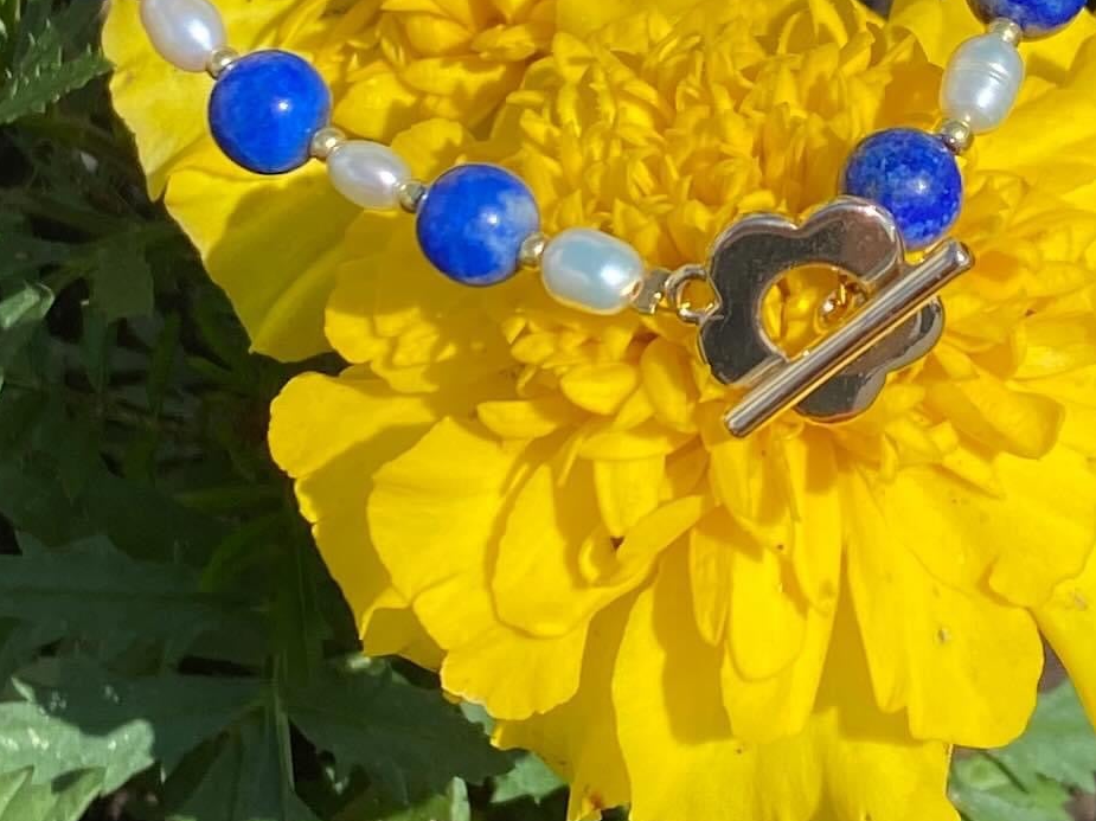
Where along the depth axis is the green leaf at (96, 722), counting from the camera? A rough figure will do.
In this image, the depth of the green leaf at (96, 722) is roughly 0.25m.

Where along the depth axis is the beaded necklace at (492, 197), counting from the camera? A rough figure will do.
In this image, the depth of the beaded necklace at (492, 197) is roughly 0.21m.

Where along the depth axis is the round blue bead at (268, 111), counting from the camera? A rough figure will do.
In this image, the depth of the round blue bead at (268, 111) is roughly 0.22m.

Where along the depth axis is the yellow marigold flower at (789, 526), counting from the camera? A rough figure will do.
In this image, the depth of the yellow marigold flower at (789, 526) is roughly 0.20m.

